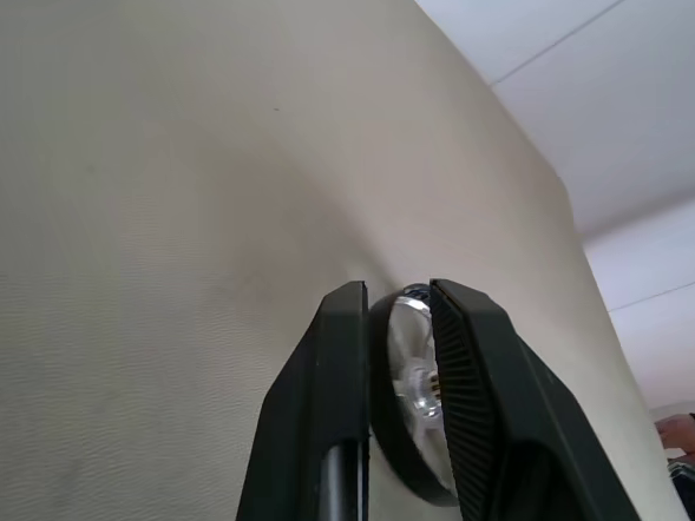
### Let me know the depth of the spot at pixel (44,376).
A: 64 millimetres B: 29 millimetres C: 95 millimetres D: 43 millimetres
C

### Need depth of the spot at pixel (446,12) from the camera.
A: 530 millimetres B: 266 millimetres C: 188 millimetres D: 375 millimetres
A

### Which of the spot at pixel (169,489) and the spot at pixel (305,216) is the camera farther from?
A: the spot at pixel (169,489) B: the spot at pixel (305,216)
B

### Camera-to-spot at pixel (255,469) range?
A: 29 millimetres B: 7 millimetres C: 14 millimetres D: 60 millimetres
D

### What depth does the camera see the spot at pixel (473,515) at?
A: 98 millimetres B: 68 millimetres
B

